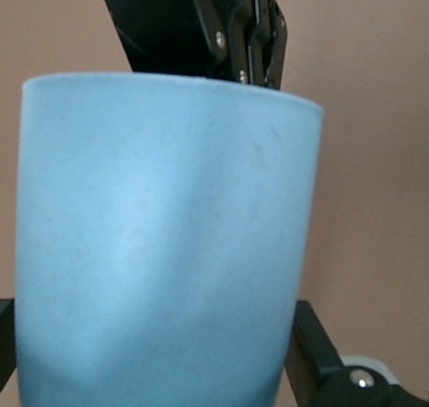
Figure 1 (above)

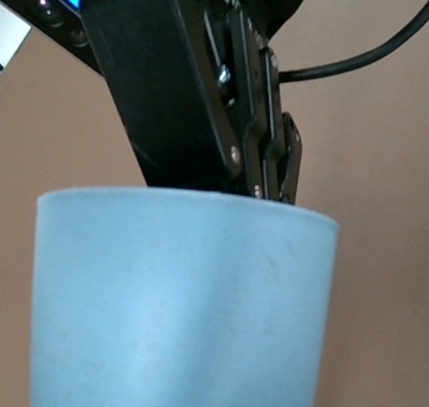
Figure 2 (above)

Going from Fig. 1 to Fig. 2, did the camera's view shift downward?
no
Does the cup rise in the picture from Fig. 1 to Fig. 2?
no
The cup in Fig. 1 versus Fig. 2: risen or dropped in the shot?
risen
